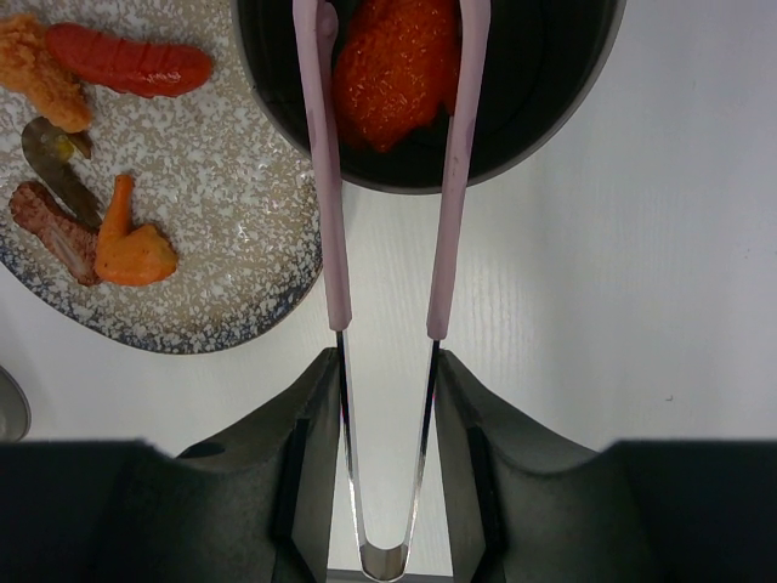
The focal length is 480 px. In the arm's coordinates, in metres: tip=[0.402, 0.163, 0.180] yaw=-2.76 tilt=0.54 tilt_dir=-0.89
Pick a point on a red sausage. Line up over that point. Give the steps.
Red sausage: pixel (147, 69)
Where the gripper would land: (435, 236)
Gap right in the picture ≈ -0.158 m
Gap up in the picture ≈ 0.098 m
Picture right, in the arm's axes = (cos(yaw), sin(yaw)) = (cos(-2.76), sin(-2.76)) = (-0.928, -0.372)
Picture up, in the arm's axes = (-sin(yaw), cos(yaw)) = (0.372, -0.928)
Move = gap right × picture right + gap up × picture up = -0.158 × (-0.928, -0.372) + 0.098 × (0.372, -0.928) = (0.183, -0.032) m
New position = tip + move = (0.402, 0.163) + (0.183, -0.032) = (0.585, 0.131) m
Distance to move = √(0.183² + (-0.032)²) = 0.186 m
Lined up already (within 0.02 m)? 0.186 ≥ 0.02, so no
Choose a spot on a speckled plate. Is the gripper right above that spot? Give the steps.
Speckled plate: pixel (225, 187)
Where the gripper would land: (435, 236)
Gap right in the picture ≈ -0.136 m
Gap up in the picture ≈ 0.030 m
Picture right, in the arm's axes = (cos(yaw), sin(yaw)) = (cos(-2.76), sin(-2.76)) = (-0.928, -0.372)
Picture up, in the arm's axes = (-sin(yaw), cos(yaw)) = (0.372, -0.928)
Move = gap right × picture right + gap up × picture up = -0.136 × (-0.928, -0.372) + 0.030 × (0.372, -0.928) = (0.137, 0.023) m
New position = tip + move = (0.402, 0.163) + (0.137, 0.023) = (0.539, 0.186) m
Distance to move = √(0.137² + 0.023²) = 0.139 m
Lined up (within 0.02 m)? 0.139 ≥ 0.02, so no
